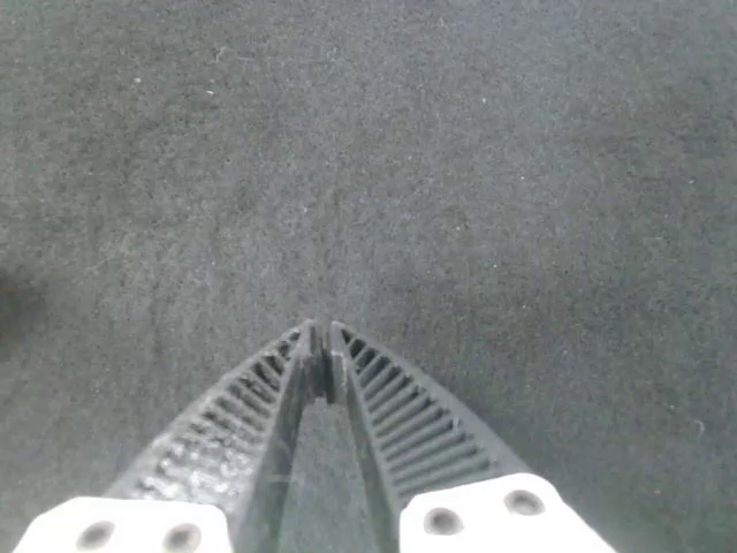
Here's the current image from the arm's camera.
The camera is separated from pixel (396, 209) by 16.2 centimeters.
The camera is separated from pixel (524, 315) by 15.2 centimeters.
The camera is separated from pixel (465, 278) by 15.6 centimeters.
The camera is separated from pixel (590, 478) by 14.2 centimeters.
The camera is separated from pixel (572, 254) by 15.4 centimeters.
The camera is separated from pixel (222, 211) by 16.8 centimeters.
